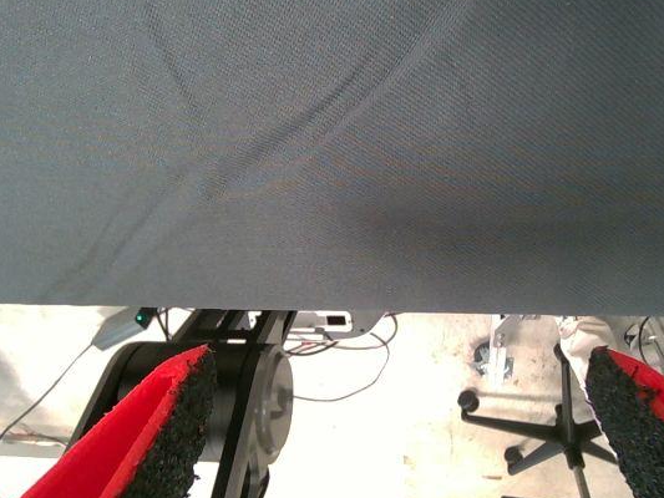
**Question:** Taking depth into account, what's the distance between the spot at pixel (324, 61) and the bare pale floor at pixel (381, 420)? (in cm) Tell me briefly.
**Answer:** Straight-line distance, the spot at pixel (324, 61) to the bare pale floor at pixel (381, 420): 169.1 centimetres.

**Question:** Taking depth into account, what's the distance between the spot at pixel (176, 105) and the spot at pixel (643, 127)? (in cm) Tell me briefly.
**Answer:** Straight-line distance, the spot at pixel (176, 105) to the spot at pixel (643, 127): 13.0 centimetres.

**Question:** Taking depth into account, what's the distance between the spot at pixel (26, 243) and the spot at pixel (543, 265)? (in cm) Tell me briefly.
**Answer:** Straight-line distance, the spot at pixel (26, 243) to the spot at pixel (543, 265): 18.3 centimetres.

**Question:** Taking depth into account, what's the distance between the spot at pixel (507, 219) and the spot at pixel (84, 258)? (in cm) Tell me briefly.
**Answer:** Straight-line distance, the spot at pixel (507, 219) to the spot at pixel (84, 258): 14.9 centimetres.

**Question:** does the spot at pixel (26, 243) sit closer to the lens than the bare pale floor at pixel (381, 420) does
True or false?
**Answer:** true

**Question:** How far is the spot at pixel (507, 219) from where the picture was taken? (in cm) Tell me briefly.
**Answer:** The z-distance from the camera to the spot at pixel (507, 219) is 14.8 centimetres.

